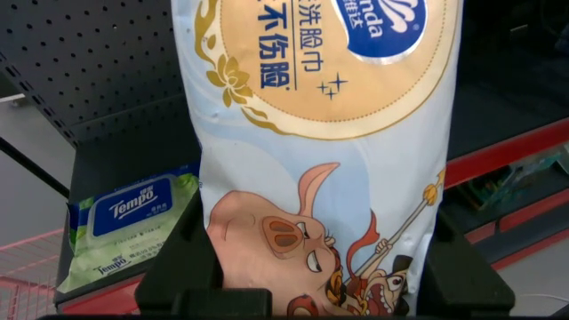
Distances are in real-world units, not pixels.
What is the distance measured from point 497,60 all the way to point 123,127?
74.0 cm

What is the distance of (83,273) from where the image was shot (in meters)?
0.340

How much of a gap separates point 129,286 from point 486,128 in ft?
1.845

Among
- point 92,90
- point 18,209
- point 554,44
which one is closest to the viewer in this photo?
point 92,90

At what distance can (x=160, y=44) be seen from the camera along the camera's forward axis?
0.468m

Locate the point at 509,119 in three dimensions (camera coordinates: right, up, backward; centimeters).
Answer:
(37.3, 7.3, -47.9)

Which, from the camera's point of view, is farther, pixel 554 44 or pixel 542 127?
pixel 554 44

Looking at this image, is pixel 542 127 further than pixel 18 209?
No

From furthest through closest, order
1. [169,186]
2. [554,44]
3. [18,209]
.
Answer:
[18,209], [554,44], [169,186]

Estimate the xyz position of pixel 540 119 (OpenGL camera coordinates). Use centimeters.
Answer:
(41.7, 7.2, -47.2)

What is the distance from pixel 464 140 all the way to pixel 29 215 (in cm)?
205.1

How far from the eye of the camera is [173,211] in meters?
0.346

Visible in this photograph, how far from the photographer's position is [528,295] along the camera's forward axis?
117.5 centimetres

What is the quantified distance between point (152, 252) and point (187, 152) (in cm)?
19.4

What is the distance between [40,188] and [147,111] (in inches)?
65.82

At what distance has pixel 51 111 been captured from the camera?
0.484 meters

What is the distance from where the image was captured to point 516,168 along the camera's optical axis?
0.682 metres

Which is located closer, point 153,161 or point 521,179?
point 153,161

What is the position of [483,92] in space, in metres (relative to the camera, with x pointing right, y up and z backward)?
(0.361, 0.128, -0.525)

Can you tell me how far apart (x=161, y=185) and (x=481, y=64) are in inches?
24.75

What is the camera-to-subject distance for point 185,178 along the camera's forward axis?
388mm

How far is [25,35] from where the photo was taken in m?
0.406

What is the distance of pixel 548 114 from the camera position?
480 millimetres
